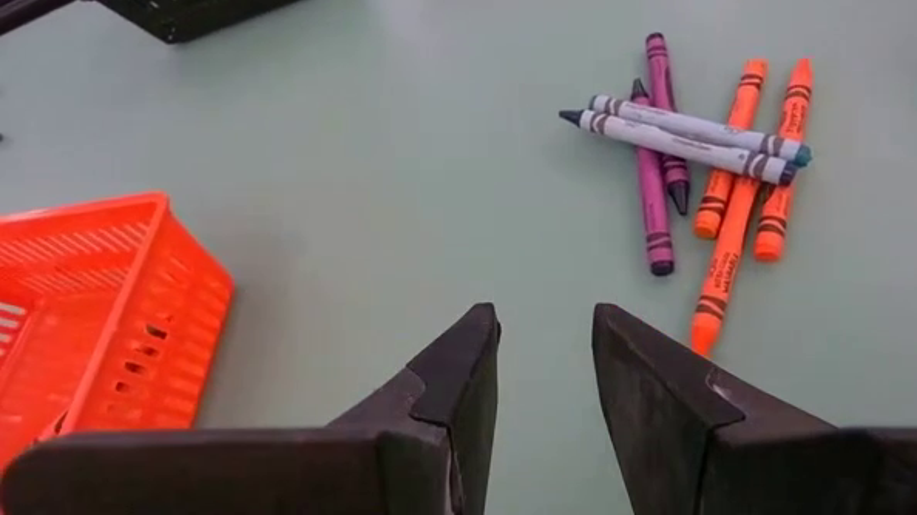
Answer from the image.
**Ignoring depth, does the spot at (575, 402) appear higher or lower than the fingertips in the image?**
lower

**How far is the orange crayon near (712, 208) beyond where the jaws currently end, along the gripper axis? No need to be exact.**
7 cm

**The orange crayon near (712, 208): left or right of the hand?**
right

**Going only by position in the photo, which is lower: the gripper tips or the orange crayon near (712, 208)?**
the gripper tips

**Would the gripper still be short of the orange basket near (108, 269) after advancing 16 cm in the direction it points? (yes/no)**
no

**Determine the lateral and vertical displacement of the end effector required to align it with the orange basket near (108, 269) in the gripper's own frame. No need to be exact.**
20 cm to the left, then 4 cm down

